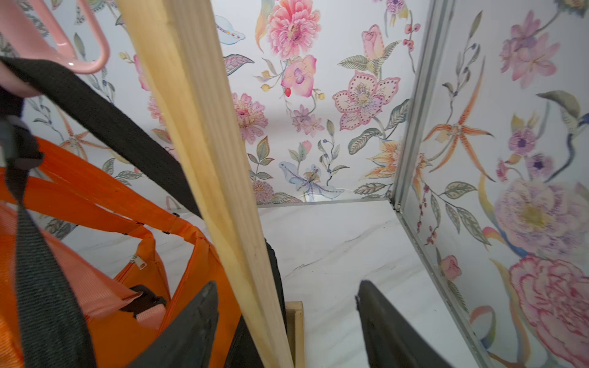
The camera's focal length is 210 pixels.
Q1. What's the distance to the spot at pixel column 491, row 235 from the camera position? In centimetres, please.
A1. 37.2 centimetres

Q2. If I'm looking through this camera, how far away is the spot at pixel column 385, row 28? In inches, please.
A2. 19.0 inches

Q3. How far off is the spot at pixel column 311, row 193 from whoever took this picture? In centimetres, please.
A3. 74.4 centimetres

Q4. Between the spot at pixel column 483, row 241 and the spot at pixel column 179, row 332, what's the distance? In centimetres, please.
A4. 52.4 centimetres

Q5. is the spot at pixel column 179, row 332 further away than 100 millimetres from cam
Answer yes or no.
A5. No

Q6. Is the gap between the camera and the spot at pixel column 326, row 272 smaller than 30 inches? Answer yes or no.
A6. Yes

